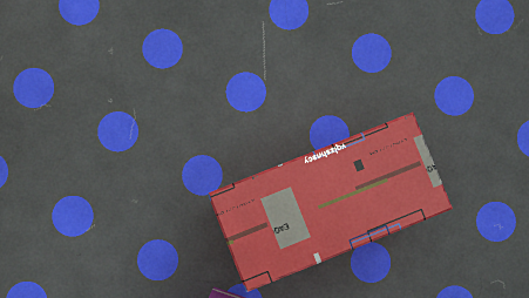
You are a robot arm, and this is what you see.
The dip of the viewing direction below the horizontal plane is 83°.
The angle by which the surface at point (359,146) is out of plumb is 90°.
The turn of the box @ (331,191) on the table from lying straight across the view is 22°.
